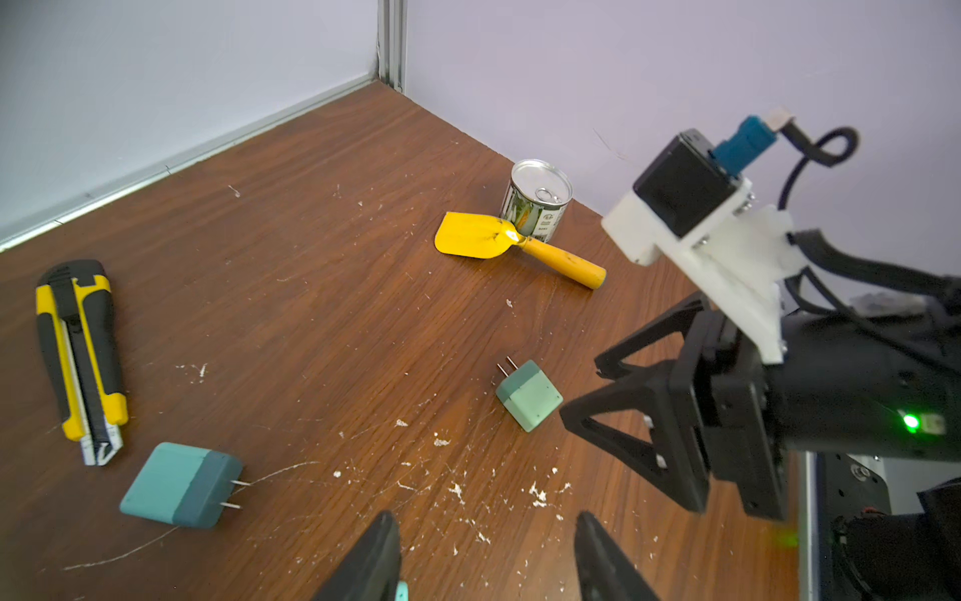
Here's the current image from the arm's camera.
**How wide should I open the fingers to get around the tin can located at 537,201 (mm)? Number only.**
69

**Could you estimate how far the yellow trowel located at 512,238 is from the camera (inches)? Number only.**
14.9

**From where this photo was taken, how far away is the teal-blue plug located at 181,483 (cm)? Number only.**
20.6

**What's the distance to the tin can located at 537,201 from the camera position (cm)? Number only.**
36.8

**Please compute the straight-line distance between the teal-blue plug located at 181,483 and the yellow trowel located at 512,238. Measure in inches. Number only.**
13.1

